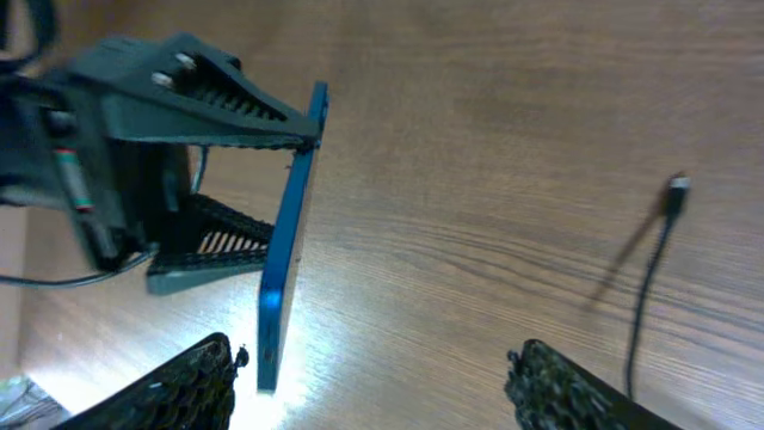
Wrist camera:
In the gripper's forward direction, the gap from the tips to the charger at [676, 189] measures 6.2 inches.
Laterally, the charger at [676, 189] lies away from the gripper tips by 7.4 inches right.
